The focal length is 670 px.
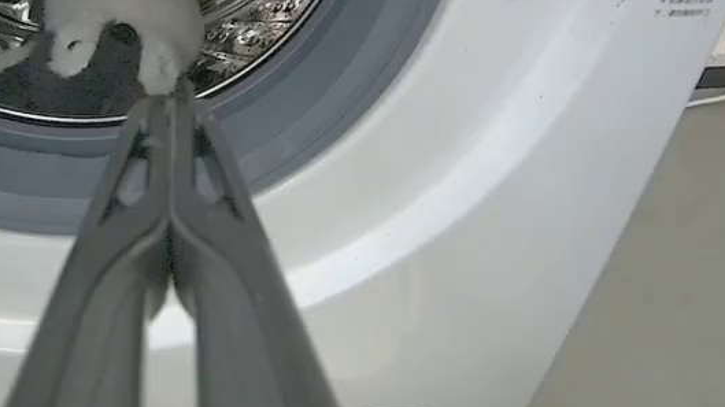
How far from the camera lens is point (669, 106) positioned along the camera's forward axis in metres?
0.379

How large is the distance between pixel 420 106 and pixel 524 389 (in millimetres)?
270

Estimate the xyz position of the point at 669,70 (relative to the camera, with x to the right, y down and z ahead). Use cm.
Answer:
(14.5, -6.6, 36.2)

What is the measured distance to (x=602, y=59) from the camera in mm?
346

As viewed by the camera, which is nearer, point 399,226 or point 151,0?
point 399,226

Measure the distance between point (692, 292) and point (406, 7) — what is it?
0.676 meters

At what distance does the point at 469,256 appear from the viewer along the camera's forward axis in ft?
1.383

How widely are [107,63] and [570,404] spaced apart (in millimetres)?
538

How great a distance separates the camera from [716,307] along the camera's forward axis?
0.866 m

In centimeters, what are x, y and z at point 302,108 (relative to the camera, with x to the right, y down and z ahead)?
(-3.1, -4.7, 34.8)

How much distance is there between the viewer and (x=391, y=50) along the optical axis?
32.8 centimetres

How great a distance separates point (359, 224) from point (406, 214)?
0.027 meters

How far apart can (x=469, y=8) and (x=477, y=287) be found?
0.181 meters

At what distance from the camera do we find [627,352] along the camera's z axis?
79.4 centimetres

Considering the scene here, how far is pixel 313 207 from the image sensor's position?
389 millimetres

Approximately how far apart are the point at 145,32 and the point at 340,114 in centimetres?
23.6

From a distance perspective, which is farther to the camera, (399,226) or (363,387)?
(363,387)

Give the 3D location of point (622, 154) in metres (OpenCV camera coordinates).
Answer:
(0.132, -0.028, 0.395)

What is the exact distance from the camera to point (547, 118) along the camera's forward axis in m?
0.365

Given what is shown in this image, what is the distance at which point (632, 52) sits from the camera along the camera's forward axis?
348 millimetres
